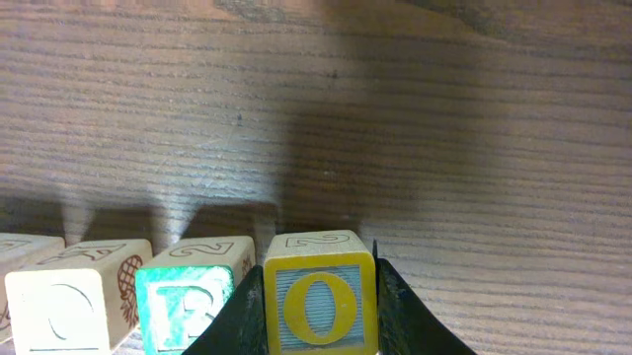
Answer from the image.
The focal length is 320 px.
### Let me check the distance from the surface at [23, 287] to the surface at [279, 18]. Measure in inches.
4.7

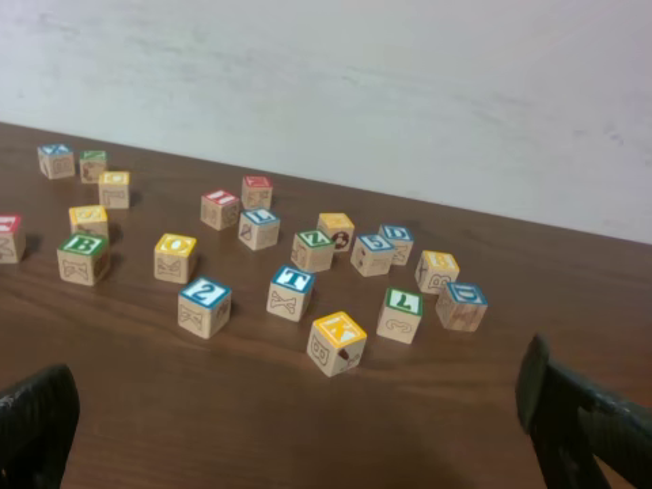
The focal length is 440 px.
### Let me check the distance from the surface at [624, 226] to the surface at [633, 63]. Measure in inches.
8.4

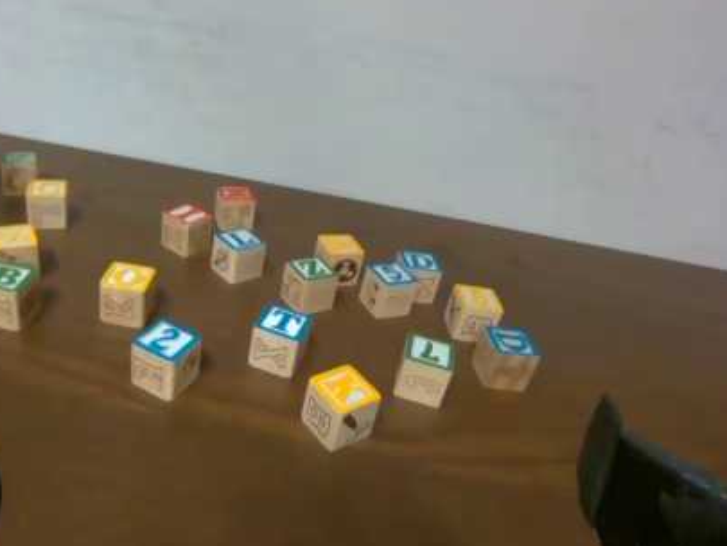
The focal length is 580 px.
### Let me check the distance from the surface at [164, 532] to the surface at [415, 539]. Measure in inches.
4.7

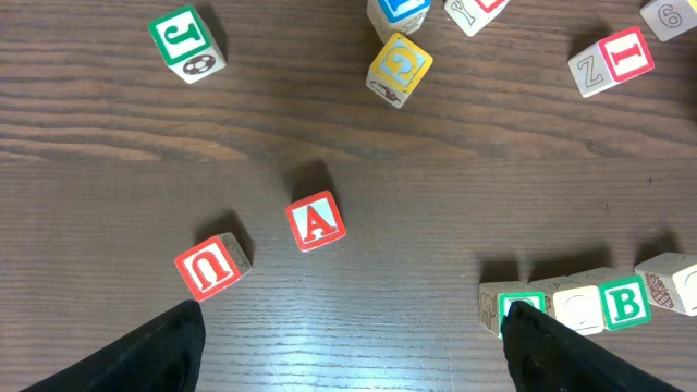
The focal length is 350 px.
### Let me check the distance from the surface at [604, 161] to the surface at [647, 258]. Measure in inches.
3.0

